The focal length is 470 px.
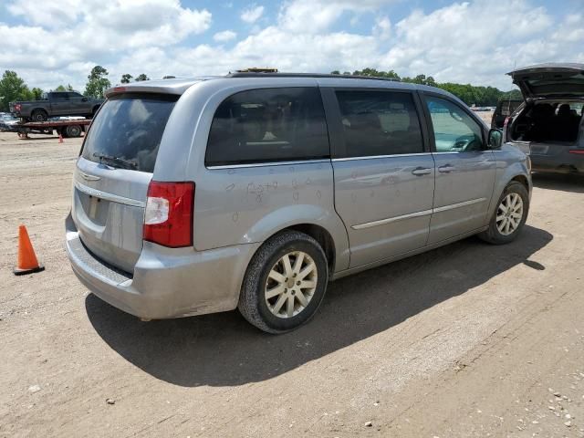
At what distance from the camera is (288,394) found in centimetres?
279

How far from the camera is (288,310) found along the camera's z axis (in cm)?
348

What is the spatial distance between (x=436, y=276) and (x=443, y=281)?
14 centimetres

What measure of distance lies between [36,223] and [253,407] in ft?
16.8

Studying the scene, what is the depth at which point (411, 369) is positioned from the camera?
3.03 metres

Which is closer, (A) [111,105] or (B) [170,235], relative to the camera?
(B) [170,235]

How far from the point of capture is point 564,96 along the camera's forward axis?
902 centimetres

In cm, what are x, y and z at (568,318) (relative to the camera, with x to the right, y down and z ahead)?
(217, 78, 367)

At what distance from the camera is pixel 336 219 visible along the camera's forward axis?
360cm

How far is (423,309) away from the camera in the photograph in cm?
387

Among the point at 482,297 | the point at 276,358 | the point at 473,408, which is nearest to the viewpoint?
the point at 473,408

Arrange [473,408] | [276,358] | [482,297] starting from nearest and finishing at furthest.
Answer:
[473,408], [276,358], [482,297]

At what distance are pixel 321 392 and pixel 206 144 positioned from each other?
168 centimetres

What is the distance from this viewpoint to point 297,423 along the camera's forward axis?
254 cm

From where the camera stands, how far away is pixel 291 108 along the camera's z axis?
3.40 meters

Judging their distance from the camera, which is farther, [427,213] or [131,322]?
[427,213]

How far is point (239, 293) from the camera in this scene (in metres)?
3.21

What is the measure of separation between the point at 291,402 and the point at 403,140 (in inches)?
97.9

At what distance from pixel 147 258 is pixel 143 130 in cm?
88

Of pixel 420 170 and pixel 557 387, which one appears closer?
pixel 557 387

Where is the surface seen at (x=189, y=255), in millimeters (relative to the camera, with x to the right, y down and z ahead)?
(-635, 223, 2893)

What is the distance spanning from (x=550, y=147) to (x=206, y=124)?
8.09 metres

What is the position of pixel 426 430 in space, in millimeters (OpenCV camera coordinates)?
(717, 1125, 2492)
